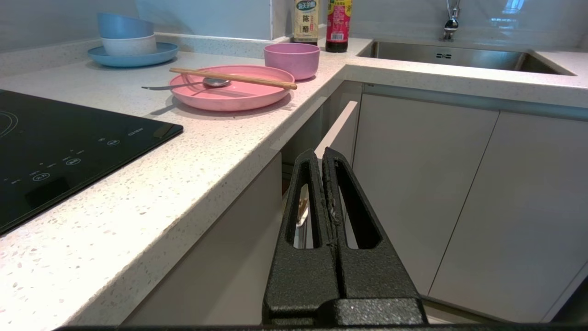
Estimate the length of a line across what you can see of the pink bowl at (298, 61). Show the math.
Physical size ≈ 10.3 cm
Opposite edges: (265, 61), (318, 61)
Size in pixels = 318 - 265 = 53 px
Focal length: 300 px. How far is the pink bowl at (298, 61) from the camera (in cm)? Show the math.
Distance from the camera = focal length · physical size / size in pixels = 300 · 10.3 / 53 = 58.3 cm
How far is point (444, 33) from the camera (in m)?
1.063
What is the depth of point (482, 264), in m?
0.902
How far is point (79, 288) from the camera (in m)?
0.182
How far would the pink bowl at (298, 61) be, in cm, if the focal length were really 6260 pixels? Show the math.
Distance from the camera = focal length · physical size / size in pixels = 6260 · 10.3 / 53 = 1216.6 cm
